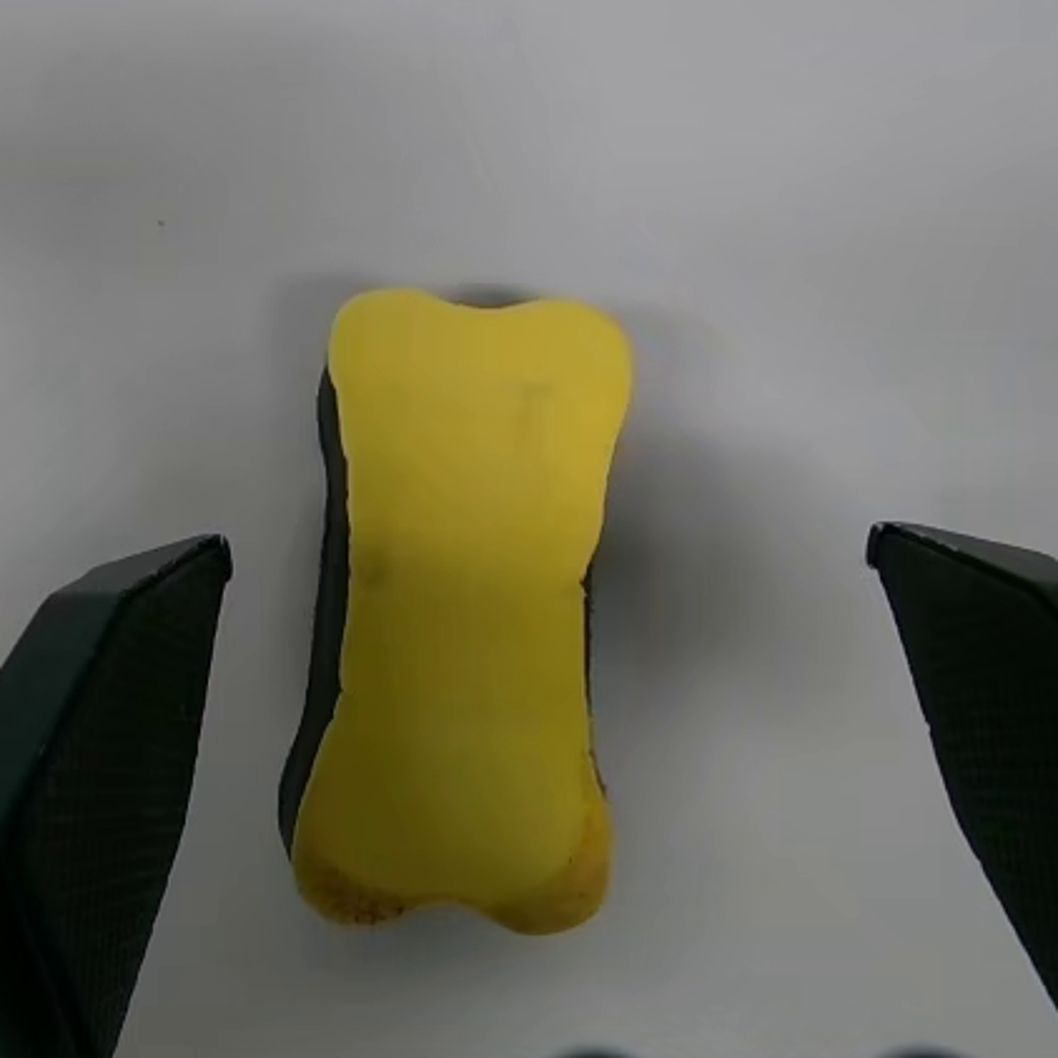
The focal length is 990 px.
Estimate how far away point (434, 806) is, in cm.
10.7
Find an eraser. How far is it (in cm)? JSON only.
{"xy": [455, 605], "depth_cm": 11.4}
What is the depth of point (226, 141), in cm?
14.4
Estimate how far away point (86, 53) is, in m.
0.144
